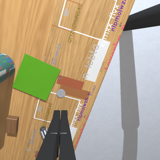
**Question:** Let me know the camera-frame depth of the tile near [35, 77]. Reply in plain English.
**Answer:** The camera sees the tile near [35, 77] at a depth of 274 mm.

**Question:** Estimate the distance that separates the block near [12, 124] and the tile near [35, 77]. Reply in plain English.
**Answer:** Taking depth into account, the block near [12, 124] and the tile near [35, 77] are 124 mm apart.

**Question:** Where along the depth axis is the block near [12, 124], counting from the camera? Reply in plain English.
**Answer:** From the lens, the block near [12, 124] is about 288 mm away.

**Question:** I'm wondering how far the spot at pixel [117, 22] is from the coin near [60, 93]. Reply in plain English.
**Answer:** The coin near [60, 93] and the spot at pixel [117, 22] sit about 185 mm from each other.

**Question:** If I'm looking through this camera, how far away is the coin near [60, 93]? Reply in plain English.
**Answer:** The z-distance from the camera to the coin near [60, 93] is 292 mm.

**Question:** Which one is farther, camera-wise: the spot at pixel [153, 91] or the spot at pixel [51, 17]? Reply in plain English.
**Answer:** Of the spot at pixel [153, 91] and the spot at pixel [51, 17], the one farther from the camera is the spot at pixel [153, 91].

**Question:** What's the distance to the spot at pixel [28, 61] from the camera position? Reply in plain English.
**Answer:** The spot at pixel [28, 61] lies at roughly 262 mm from the camera.

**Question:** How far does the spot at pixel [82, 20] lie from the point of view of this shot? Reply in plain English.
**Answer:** The range from the camera to the spot at pixel [82, 20] is 256 mm.

